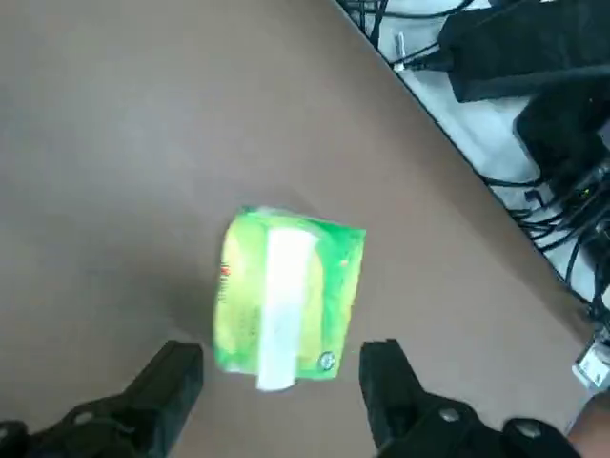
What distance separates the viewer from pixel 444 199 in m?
0.40

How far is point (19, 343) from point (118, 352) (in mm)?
70

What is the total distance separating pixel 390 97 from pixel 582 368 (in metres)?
0.43

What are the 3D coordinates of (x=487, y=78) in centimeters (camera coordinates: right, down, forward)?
(16.8, -14.5, 34.3)

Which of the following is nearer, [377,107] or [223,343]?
[223,343]

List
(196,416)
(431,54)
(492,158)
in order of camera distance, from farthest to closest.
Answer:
(492,158)
(431,54)
(196,416)

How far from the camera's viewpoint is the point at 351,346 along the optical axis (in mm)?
370

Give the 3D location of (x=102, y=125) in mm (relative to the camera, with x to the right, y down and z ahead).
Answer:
(-162, -85, 289)

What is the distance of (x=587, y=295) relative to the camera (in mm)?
474

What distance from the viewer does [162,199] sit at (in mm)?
306

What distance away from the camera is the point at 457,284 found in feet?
1.34

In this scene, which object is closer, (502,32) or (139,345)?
(139,345)

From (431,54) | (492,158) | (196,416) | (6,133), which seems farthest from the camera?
(492,158)

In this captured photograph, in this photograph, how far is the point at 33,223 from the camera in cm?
27.8

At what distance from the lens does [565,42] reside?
332 millimetres

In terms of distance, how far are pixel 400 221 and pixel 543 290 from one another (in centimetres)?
22.2

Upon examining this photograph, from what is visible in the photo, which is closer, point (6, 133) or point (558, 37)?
point (6, 133)

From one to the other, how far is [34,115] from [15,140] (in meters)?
0.02

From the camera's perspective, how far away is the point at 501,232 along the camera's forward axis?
42.3 cm

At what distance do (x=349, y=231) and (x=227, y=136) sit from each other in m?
0.13

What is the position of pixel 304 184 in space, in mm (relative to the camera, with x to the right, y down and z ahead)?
(-3, -45, 344)

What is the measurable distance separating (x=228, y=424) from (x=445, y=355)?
240 millimetres

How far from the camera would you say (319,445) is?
365 mm
